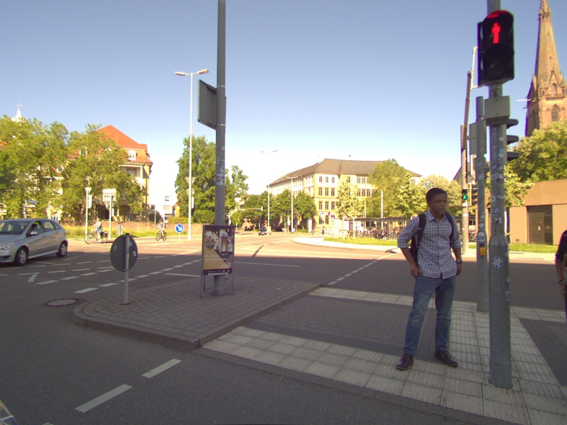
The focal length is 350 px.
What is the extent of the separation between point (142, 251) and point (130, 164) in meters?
63.8

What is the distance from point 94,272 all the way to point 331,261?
8.07 metres

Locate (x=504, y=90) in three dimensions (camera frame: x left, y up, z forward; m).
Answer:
(-1.88, 1.02, 3.17)

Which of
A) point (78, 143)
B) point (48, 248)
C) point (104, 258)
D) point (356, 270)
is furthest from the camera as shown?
point (78, 143)

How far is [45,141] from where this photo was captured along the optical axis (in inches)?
2185

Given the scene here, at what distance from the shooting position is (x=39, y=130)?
189 ft

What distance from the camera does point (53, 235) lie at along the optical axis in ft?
44.1

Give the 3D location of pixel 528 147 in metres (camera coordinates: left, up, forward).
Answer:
(-50.66, 13.02, 77.13)

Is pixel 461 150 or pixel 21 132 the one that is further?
pixel 21 132

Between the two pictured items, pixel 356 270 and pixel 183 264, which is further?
pixel 183 264

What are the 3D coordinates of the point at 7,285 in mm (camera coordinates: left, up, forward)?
(6532, -1679, 7940)

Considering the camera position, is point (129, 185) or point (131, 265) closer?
point (131, 265)

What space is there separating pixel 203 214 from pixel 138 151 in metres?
20.4

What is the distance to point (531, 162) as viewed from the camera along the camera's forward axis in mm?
70364

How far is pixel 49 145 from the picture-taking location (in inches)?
2307

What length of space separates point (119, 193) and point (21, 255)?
55.1 metres

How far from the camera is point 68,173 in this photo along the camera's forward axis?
197 ft

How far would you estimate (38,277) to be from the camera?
30.5 ft

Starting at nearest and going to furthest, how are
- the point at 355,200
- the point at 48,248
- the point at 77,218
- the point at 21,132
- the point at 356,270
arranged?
the point at 356,270
the point at 48,248
the point at 355,200
the point at 21,132
the point at 77,218

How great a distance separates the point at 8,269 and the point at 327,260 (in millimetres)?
10876

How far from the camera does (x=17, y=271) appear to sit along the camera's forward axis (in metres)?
10.3

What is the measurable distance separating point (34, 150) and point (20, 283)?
56.3 metres

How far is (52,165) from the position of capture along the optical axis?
6385 centimetres
